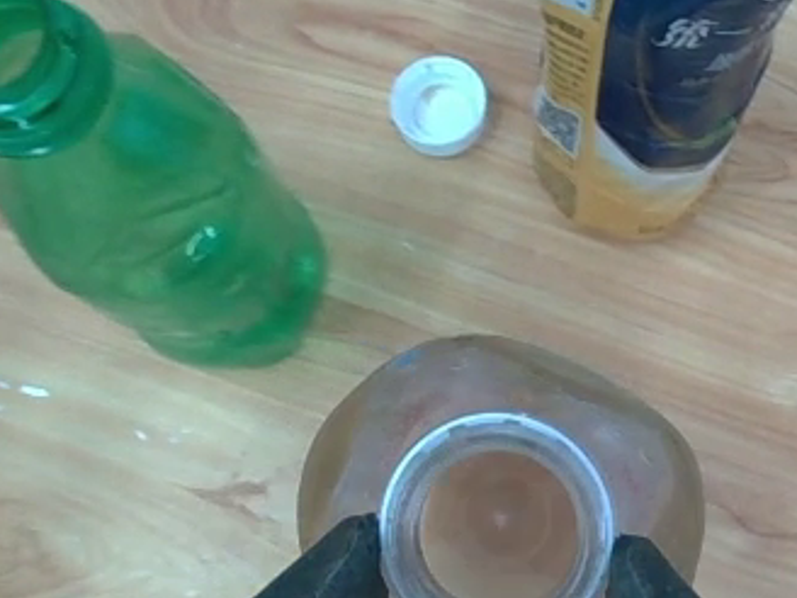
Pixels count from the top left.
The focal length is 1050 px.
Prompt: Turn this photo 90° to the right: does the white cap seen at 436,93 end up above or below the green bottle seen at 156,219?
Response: below

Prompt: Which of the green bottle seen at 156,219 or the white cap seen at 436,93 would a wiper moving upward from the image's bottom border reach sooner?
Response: the green bottle

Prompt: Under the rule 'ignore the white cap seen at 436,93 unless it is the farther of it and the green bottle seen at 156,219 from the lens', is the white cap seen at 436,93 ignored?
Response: no

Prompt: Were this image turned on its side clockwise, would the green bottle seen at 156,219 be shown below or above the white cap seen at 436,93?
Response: above

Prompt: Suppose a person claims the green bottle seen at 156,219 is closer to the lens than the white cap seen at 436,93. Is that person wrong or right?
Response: right

